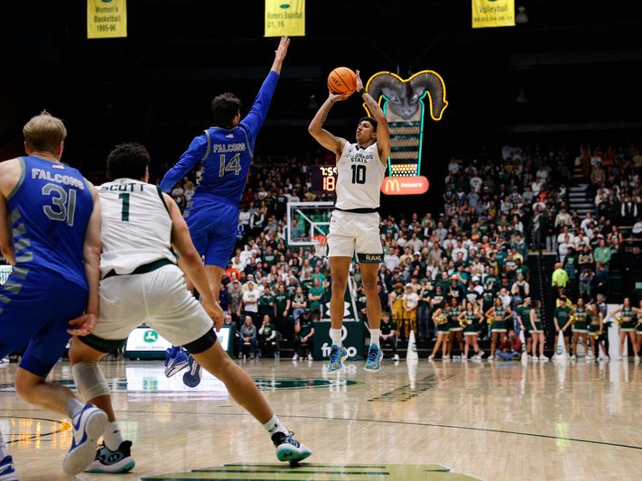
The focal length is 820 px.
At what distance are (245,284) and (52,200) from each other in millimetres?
16803

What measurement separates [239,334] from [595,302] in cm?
894

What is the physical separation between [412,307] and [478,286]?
1.81m

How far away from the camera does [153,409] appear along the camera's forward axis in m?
7.51

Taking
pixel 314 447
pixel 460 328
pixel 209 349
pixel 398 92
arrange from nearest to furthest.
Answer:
pixel 209 349, pixel 314 447, pixel 460 328, pixel 398 92

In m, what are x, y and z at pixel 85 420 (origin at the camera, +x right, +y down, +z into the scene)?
(-1.17, 0.89, 4.08)

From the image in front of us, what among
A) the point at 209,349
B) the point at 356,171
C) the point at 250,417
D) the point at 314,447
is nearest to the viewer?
the point at 209,349

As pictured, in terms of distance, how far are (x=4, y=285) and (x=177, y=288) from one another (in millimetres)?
841

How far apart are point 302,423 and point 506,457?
2.02 metres

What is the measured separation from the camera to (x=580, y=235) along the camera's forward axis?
23.0 meters

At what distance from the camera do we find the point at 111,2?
2061cm

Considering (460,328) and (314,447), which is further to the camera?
(460,328)

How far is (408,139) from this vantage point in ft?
88.1

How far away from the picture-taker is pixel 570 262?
22.0 m

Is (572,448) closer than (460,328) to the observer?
Yes

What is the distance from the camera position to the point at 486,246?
23.1 meters

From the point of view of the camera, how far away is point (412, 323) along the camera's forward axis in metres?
20.4

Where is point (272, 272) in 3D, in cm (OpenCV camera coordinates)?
(-135, 88, 2279)

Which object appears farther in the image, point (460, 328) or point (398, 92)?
point (398, 92)

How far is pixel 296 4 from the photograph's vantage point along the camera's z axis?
19.4m

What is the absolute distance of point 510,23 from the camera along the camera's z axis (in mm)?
19887

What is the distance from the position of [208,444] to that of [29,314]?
70.2 inches

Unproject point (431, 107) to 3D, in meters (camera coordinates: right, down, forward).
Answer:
(3.45, -4.16, 25.62)
